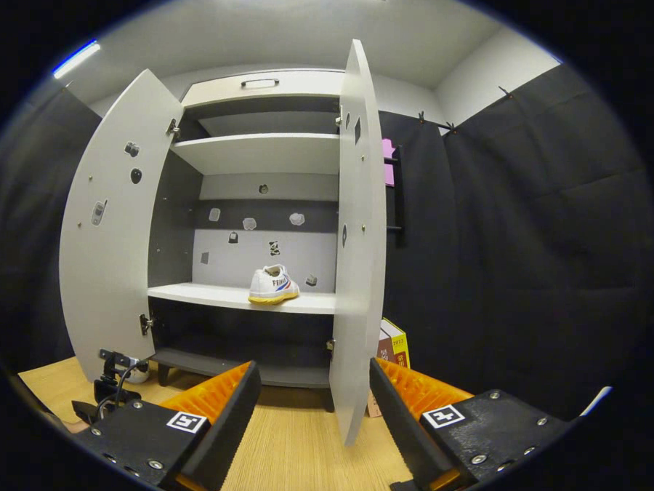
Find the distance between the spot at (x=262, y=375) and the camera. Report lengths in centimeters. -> Its depth is about 42.8 cm.
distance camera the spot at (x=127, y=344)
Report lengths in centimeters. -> Roughly 31.7 cm from the viewpoint.
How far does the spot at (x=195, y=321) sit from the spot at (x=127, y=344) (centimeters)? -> Straight line: 35.5 cm.
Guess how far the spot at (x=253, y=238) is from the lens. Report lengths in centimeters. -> The camera is 77.8 cm from the spot at (x=253, y=238).
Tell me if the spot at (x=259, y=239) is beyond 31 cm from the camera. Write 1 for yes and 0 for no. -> 1
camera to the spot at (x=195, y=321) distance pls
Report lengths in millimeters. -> It's 667 mm away.
